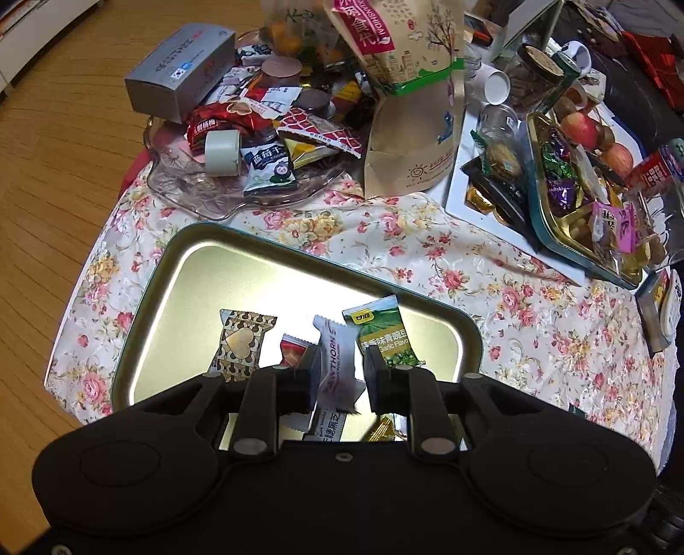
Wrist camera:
- shallower of point (290,97) and point (396,24): point (396,24)
- camera depth of point (206,222) (centimeters): 26.2
- depth at point (240,196) (centimeters): 28.7
